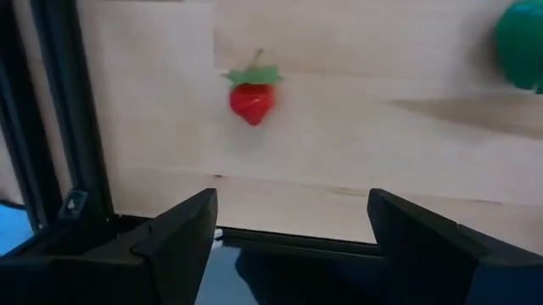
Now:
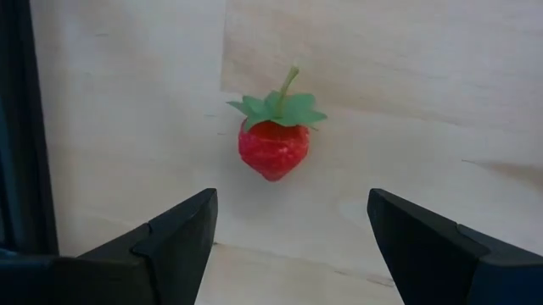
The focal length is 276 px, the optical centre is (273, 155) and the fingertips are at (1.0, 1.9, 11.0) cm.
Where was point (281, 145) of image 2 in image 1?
[255, 97]
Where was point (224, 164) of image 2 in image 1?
[219, 117]
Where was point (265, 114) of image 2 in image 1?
[243, 79]
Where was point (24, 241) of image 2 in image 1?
[90, 187]
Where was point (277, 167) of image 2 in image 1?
[254, 113]
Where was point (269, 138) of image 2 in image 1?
[246, 94]
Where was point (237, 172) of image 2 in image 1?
[229, 122]
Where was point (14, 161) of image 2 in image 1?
[81, 129]
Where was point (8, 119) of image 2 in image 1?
[74, 99]
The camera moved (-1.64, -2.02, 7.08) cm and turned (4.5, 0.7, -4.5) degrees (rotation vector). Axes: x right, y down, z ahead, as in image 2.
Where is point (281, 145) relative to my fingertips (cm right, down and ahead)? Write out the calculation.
In image 1: (255, 97)
Lens distortion: small
With the camera's turn undone = (255, 97) rotated by (-4.5, -0.7, 4.5) degrees = (256, 118)
Parallax in y = 118 - 145 = -27 px
Pixels from centre = 118 - 155 = -37 px
Depth = (focal length * move down - pixels from centre * move ahead) / parallax = (276 * (-2.02) - (-37) * 7.08) / (-27) = (-557.52 - (-261.96)) / (-27) = -295.56 / (-27) = 10.9 cm
Right of the camera = (x - centre x) * depth / focal length = (281 - 273) * 10.9 / 276 = 0.3 cm
Down from the camera = (y - centre y) * depth / focal length = (145 - 155) * 10.9 / 276 = -0.4 cm
Offset = (right, down, depth) - fingertips = (0.3, -0.4, 10.9) - (1.0, 1.9, 11.0) = (-0.7, -2.3, -0.1) cm
If I closed now, would that point be between the fingertips? no
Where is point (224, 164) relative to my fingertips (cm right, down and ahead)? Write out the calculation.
In image 1: (219, 117)
Lens distortion: small
With the camera's turn undone = (219, 117) rotated by (-4.5, -0.7, 4.5) degrees = (218, 135)
Parallax in y = 135 - 164 = -29 px
Pixels from centre = 135 - 155 = -20 px
Depth = (focal length * move down - pixels from centre * move ahead) / parallax = (276 * (-2.02) - (-20) * 7.08) / (-29) = (-557.52 - (-141.6)) / (-29) = -415.92 / (-29) = 14.3 cm
Right of the camera = (x - centre x) * depth / focal length = (224 - 273) * 14.3 / 276 = -2.5 cm
Down from the camera = (y - centre y) * depth / focal length = (164 - 155) * 14.3 / 276 = 0.5 cm
Offset = (right, down, depth) - fingertips = (-2.5, 0.5, 14.3) - (1.0, 1.9, 11.0) = (-3.5, -1.4, 3.3) cm
If I closed now, would that point be between the fingertips? no
